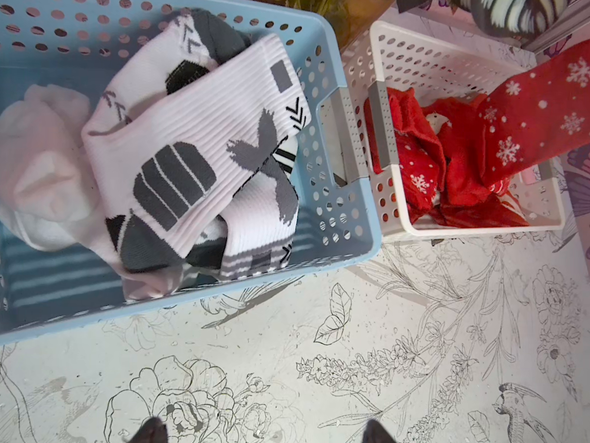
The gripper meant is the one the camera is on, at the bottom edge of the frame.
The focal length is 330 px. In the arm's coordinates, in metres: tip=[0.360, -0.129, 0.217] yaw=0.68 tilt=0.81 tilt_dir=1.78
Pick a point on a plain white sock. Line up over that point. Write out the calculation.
Plain white sock: at (38, 173)
Spot straight below the gripper: (159, 370)
Gap right in the image ≈ -0.089 m
Gap up in the image ≈ 0.117 m
Image right, in the arm's axes = (cos(yaw), sin(yaw)) = (cos(0.68), sin(0.68)) = (0.778, 0.629)
Image up, in the arm's axes = (-sin(yaw), cos(yaw)) = (-0.629, 0.778)
Move = gap right · image right + gap up · image up = -0.089 · (0.778, 0.629) + 0.117 · (-0.629, 0.778) = (-0.143, 0.035) m
Goal = tip + move = (0.360, -0.129) + (-0.143, 0.035) = (0.217, -0.094) m
Distance to move = √((-0.143)² + 0.035²) = 0.147 m
Lined up to begin with (within 0.02 m)? 0.147 ≥ 0.02, so no
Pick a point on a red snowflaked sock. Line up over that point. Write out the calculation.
Red snowflaked sock: at (548, 111)
Spot straight below the gripper: (159, 370)
Gap right in the image ≈ 0.308 m
Gap up in the image ≈ 0.210 m
Image right, in the arm's axes = (cos(yaw), sin(yaw)) = (cos(0.68), sin(0.68)) = (0.778, 0.629)
Image up, in the arm's axes = (-sin(yaw), cos(yaw)) = (-0.629, 0.778)
Move = gap right · image right + gap up · image up = 0.308 · (0.778, 0.629) + 0.210 · (-0.629, 0.778) = (0.108, 0.357) m
Goal = tip + move = (0.360, -0.129) + (0.108, 0.357) = (0.468, 0.228) m
Distance to move = √(0.108² + 0.357²) = 0.373 m
Lined up to begin with (within 0.02 m)? 0.373 ≥ 0.02, so no
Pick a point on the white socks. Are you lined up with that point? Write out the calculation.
White socks: at (186, 154)
Spot straight below the gripper: (159, 370)
Gap right in the image ≈ -0.003 m
Gap up in the image ≈ 0.140 m
Image right, in the arm's axes = (cos(yaw), sin(yaw)) = (cos(0.68), sin(0.68)) = (0.778, 0.629)
Image up, in the arm's axes = (-sin(yaw), cos(yaw)) = (-0.629, 0.778)
Move = gap right · image right + gap up · image up = -0.003 · (0.778, 0.629) + 0.140 · (-0.629, 0.778) = (-0.090, 0.107) m
Goal = tip + move = (0.360, -0.129) + (-0.090, 0.107) = (0.270, -0.022) m
Distance to move = √((-0.090)² + 0.107²) = 0.140 m
Lined up (within 0.02 m)? 0.140 ≥ 0.02, so no
